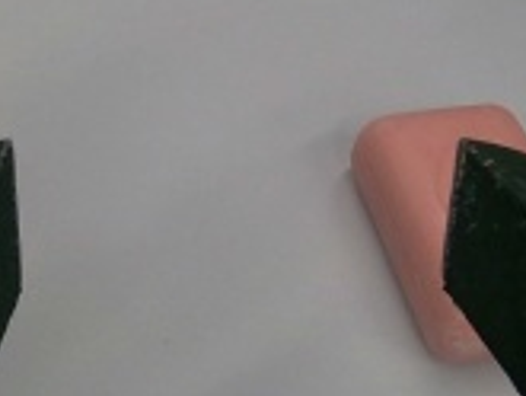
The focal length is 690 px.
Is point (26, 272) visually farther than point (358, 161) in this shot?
No

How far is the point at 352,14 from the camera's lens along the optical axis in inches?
11.53

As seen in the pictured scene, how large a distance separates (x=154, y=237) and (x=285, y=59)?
9.6 cm

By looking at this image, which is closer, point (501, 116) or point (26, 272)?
point (26, 272)

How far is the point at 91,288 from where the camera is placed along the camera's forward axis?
20.8 cm

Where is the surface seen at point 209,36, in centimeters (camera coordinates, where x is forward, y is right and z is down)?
(27.4, -2.2, -6.5)

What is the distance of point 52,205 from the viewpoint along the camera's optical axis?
0.725 ft

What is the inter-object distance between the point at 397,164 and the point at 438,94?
0.226 feet

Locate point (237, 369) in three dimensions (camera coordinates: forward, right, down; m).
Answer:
(0.203, -0.008, 0.048)

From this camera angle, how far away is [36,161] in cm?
22.9

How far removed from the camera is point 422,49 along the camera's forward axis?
0.944ft

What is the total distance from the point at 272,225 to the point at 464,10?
0.463 ft

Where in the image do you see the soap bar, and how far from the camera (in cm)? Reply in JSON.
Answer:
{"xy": [422, 202], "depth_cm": 21.2}

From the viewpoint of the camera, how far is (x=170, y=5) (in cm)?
28.0

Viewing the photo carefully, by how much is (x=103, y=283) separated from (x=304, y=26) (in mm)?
138

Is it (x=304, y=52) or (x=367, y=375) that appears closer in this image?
(x=367, y=375)

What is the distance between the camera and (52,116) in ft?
0.787

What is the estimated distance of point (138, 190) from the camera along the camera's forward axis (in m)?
0.230
